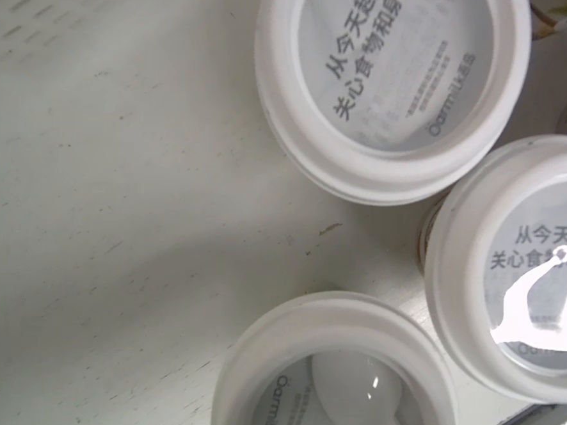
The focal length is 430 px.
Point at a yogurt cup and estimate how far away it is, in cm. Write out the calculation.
Location: (393, 44)
Edge pixels: (255, 45), (530, 45)
Size in pixels = 530 − 255 = 275 px
Actual size ≈ 6.6 cm
Distance from the camera = focal length × actual size ÷ size in pixels = 430 × 6.6 ÷ 275 = 10.3 cm
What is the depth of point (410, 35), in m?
0.114
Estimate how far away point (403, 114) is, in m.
0.118
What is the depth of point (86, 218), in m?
0.176
